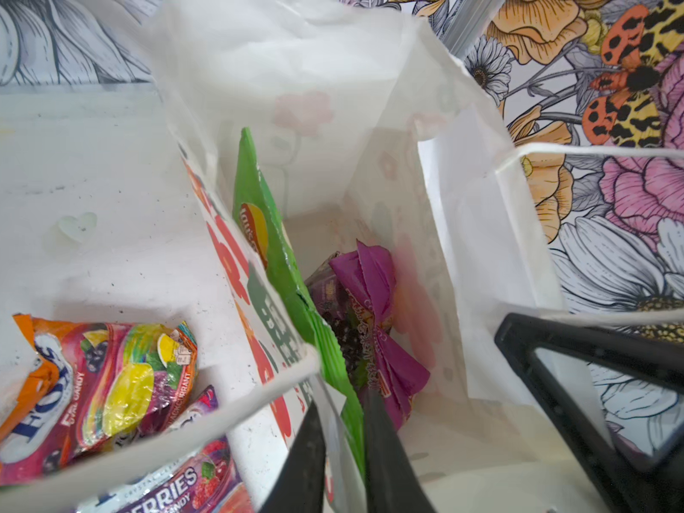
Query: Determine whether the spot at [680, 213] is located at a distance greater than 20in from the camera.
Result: nope
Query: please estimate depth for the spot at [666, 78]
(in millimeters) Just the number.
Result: 299
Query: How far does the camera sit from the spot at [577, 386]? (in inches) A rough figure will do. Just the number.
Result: 4
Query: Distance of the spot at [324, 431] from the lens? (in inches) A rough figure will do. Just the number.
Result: 3
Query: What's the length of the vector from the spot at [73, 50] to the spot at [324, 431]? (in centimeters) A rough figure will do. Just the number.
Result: 49
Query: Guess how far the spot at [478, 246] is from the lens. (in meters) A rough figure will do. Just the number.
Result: 0.13
